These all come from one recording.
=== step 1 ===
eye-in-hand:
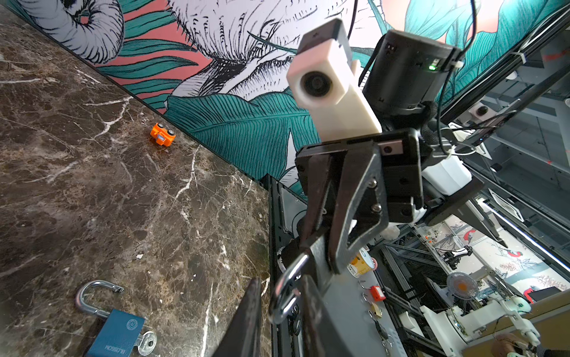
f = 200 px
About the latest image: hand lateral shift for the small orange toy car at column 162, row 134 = 23.6 cm left
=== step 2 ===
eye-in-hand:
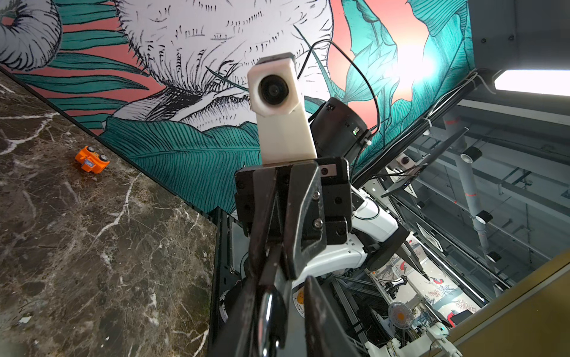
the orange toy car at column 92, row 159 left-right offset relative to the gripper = 33.1 cm left
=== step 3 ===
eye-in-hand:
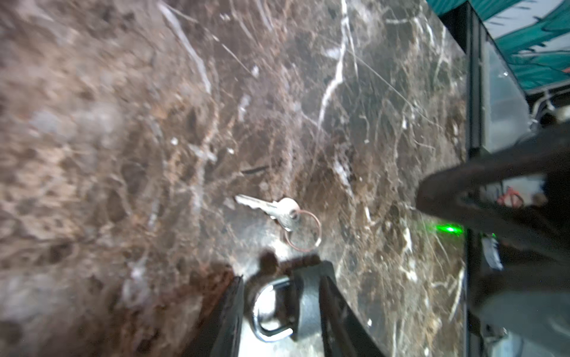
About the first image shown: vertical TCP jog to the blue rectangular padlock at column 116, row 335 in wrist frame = 13.5 cm down
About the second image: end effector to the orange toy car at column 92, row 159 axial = 27.3 cm
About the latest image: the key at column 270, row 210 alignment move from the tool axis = 0.3 cm left, then 2.1 cm up
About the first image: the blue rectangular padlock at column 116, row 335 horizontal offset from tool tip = 15.8 cm left
